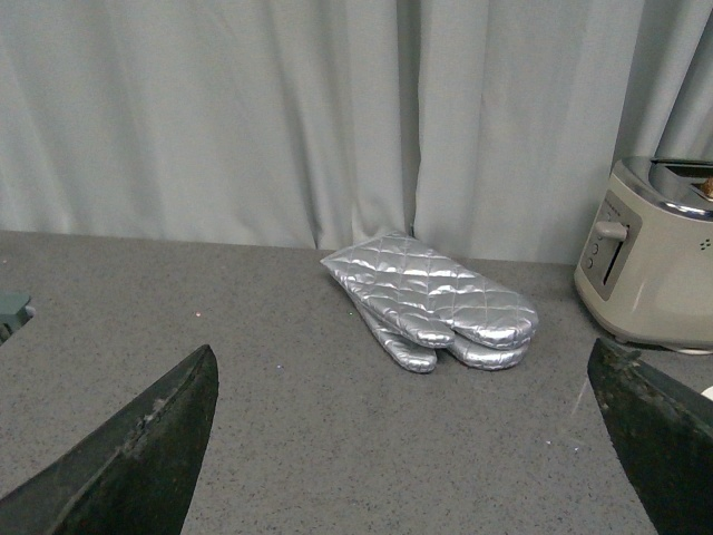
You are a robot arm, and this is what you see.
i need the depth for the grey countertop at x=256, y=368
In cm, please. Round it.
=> about 48cm
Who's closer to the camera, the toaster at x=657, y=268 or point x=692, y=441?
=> point x=692, y=441
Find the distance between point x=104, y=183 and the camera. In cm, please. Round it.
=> about 67cm
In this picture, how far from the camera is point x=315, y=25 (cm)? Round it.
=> about 54cm
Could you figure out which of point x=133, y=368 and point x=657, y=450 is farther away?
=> point x=133, y=368
